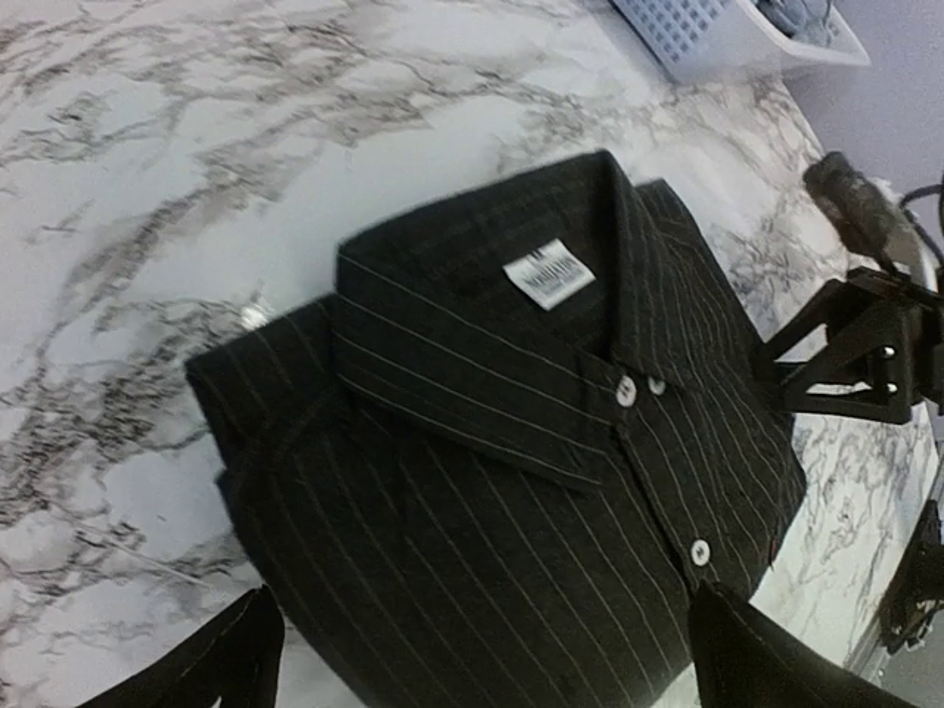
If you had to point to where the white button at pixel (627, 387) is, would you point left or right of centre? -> right
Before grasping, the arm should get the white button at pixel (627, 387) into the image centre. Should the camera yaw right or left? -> right
